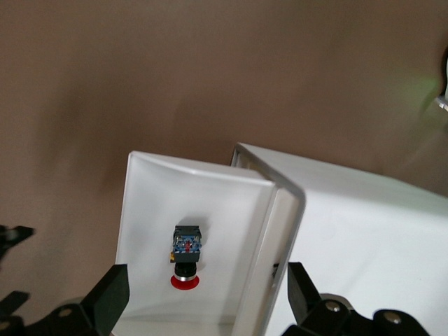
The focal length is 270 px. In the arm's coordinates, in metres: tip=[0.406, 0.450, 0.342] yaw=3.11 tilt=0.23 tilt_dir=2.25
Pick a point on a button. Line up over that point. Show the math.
Button: pixel (185, 253)
Where the gripper would land: (188, 147)
Gap right in the picture ≈ -0.015 m
Gap up in the picture ≈ -0.099 m
Picture right, in the arm's axes = (cos(yaw), sin(yaw)) = (cos(3.11), sin(3.11)) = (-1.000, 0.032)
Picture up, in the arm's axes = (-sin(yaw), cos(yaw)) = (-0.032, -1.000)
Move = gap right · picture right + gap up · picture up = -0.015 · (-1.000, 0.032) + (-0.099) · (-0.032, -1.000) = (0.018, 0.099) m
Goal = tip + move = (0.406, 0.450) + (0.018, 0.099) = (0.424, 0.549) m
Length of the move = √(0.018² + 0.099²) = 0.101 m
Lined up already (within 0.02 m)? 0.101 ≥ 0.02, so no
